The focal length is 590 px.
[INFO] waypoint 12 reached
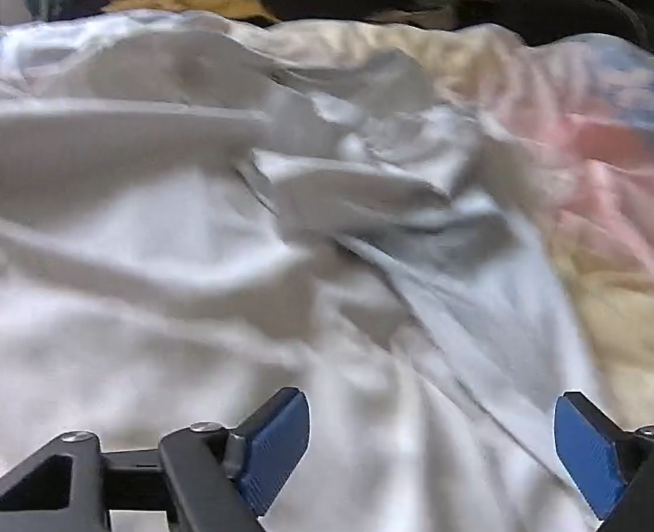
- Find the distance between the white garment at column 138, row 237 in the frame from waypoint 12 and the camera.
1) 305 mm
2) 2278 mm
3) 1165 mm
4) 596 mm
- 1) 305 mm
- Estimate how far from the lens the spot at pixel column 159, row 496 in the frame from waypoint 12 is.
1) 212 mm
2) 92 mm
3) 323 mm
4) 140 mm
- 2) 92 mm
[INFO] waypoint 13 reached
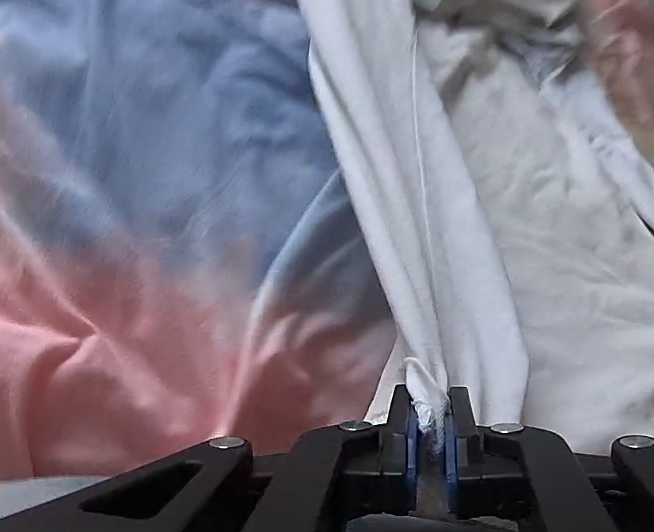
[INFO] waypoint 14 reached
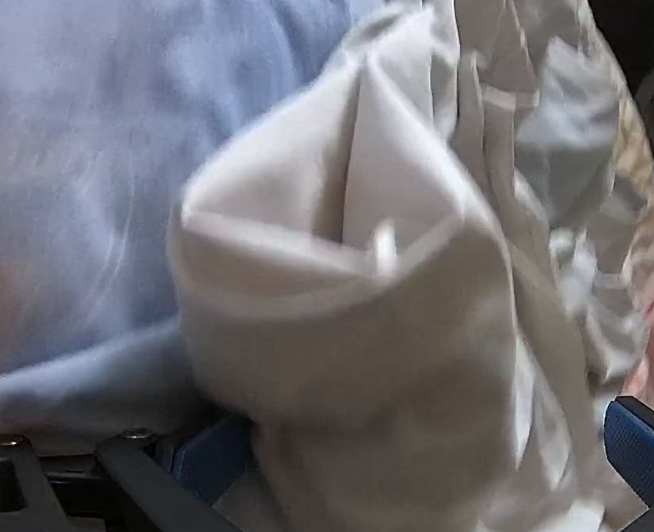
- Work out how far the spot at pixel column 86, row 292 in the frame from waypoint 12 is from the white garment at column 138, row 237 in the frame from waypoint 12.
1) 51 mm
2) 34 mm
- 1) 51 mm
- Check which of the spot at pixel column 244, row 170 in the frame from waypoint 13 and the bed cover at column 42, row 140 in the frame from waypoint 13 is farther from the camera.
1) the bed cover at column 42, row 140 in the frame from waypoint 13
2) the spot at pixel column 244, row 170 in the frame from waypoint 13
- 2) the spot at pixel column 244, row 170 in the frame from waypoint 13
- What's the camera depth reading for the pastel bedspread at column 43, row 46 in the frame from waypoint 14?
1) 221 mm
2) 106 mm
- 2) 106 mm
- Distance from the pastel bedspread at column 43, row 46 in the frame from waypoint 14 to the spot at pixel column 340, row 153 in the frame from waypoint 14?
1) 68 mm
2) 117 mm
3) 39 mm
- 1) 68 mm
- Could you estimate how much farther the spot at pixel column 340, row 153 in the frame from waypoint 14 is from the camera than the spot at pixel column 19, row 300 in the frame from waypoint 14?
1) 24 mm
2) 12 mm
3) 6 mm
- 1) 24 mm
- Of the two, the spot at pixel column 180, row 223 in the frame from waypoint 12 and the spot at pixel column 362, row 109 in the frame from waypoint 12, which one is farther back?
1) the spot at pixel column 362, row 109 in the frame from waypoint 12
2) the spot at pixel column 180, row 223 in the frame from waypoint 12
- 1) the spot at pixel column 362, row 109 in the frame from waypoint 12
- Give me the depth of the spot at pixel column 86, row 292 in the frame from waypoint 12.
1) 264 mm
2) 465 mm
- 1) 264 mm
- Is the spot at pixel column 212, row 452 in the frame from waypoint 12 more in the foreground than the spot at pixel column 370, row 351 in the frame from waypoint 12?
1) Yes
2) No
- 1) Yes
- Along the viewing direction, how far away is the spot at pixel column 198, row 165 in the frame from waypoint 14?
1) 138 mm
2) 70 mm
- 1) 138 mm
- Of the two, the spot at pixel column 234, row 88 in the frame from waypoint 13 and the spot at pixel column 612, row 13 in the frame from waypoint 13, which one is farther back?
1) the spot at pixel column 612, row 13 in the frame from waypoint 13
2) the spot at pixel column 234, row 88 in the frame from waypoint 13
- 1) the spot at pixel column 612, row 13 in the frame from waypoint 13
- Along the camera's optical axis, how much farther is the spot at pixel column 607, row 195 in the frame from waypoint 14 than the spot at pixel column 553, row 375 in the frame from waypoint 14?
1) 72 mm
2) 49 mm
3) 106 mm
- 1) 72 mm
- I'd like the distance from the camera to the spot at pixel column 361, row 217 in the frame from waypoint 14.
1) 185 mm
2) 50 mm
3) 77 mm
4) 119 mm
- 4) 119 mm
